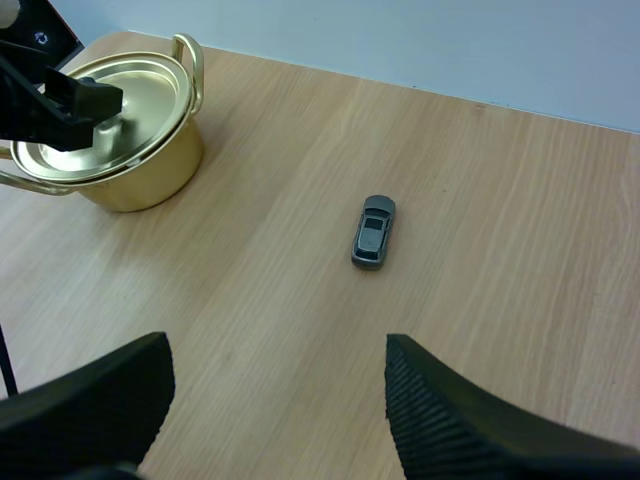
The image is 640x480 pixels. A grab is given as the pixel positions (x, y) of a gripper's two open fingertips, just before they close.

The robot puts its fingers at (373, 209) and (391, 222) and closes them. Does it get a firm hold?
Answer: No

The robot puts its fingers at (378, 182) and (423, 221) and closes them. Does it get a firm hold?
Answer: No

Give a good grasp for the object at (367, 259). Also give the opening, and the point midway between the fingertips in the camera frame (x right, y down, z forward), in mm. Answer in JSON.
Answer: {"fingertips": [[347, 230], [402, 238]], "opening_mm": 47, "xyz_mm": [44, -8, 326]}

